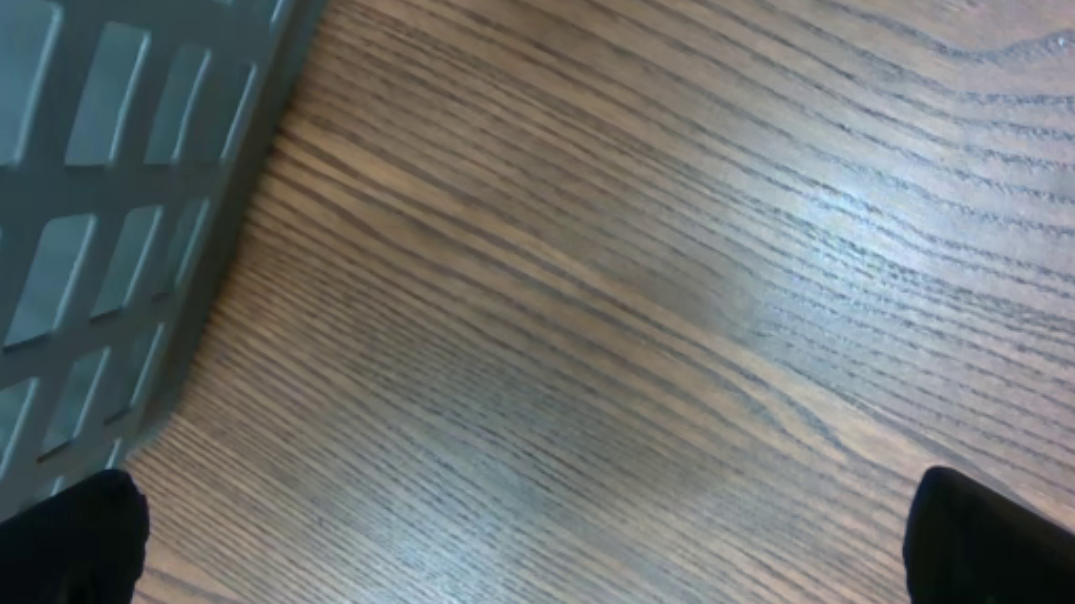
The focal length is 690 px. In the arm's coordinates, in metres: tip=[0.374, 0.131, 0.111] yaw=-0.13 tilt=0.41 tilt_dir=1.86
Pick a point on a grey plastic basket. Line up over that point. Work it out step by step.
Grey plastic basket: pixel (22, 163)
Spot straight below the gripper: (572, 349)
Gap right in the picture ≈ -0.080 m
Gap up in the picture ≈ 0.049 m
Picture right, in the arm's axes = (cos(yaw), sin(yaw)) = (cos(-0.13), sin(-0.13)) = (0.992, -0.130)
Picture up, in the arm's axes = (-sin(yaw), cos(yaw)) = (0.130, 0.992)
Move = gap right · picture right + gap up · picture up = -0.080 · (0.992, -0.130) + 0.049 · (0.130, 0.992) = (-0.073, 0.059) m
Goal = tip + move = (0.374, 0.131) + (-0.073, 0.059) = (0.301, 0.190) m
Distance to move = √((-0.073)² + 0.059²) = 0.094 m
Lined up before the move (within 0.02 m)? 0.094 ≥ 0.02, so no
